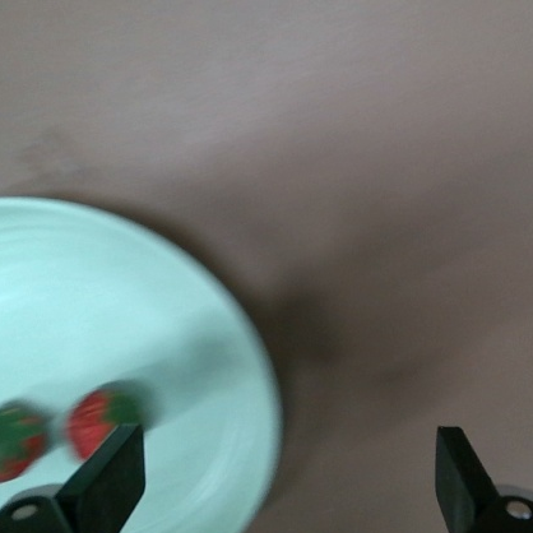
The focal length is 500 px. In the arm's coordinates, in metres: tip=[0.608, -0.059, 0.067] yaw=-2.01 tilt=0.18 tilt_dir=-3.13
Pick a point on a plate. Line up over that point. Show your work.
Plate: pixel (217, 321)
Where the gripper would land: (288, 343)
Error right in the picture ≈ -0.031 m
Error up in the picture ≈ 0.019 m
Picture right, in the arm's axes = (cos(yaw), sin(yaw)) = (cos(-2.01), sin(-2.01)) = (-0.425, -0.905)
Picture up, in the arm's axes = (-sin(yaw), cos(yaw)) = (0.905, -0.425)
Move = error right * picture right + error up * picture up = -0.031 * (-0.425, -0.905) + 0.019 * (0.905, -0.425) = (0.030, 0.020) m
New position = tip + move = (0.608, -0.059) + (0.030, 0.020) = (0.638, -0.039) m
Length of the move = sqrt(0.030^2 + 0.020^2) = 0.036 m
Lined up before moving (within 0.02 m)? 0.036 >= 0.02, so no
